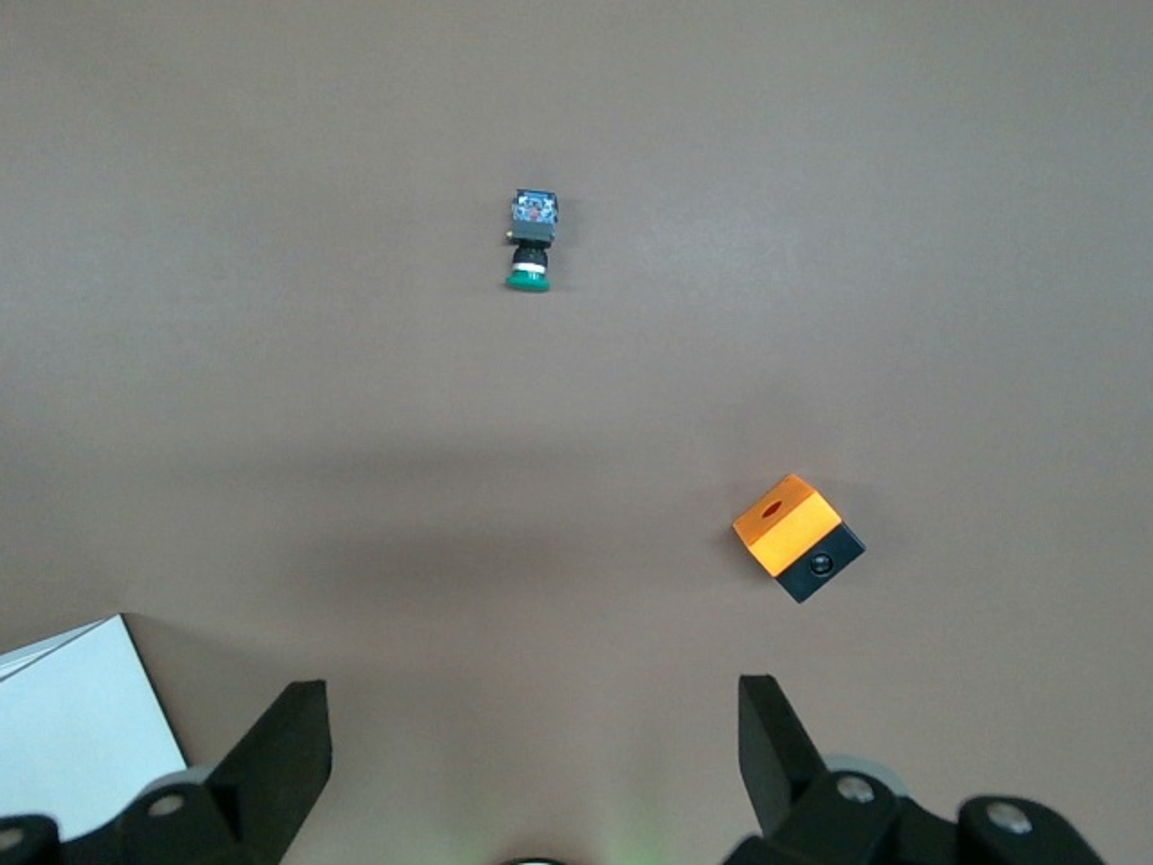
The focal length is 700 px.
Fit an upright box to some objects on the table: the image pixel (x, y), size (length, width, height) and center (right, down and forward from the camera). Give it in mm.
orange and black block: [793, 532], [73, 72, 77], [184, 84, 594] mm

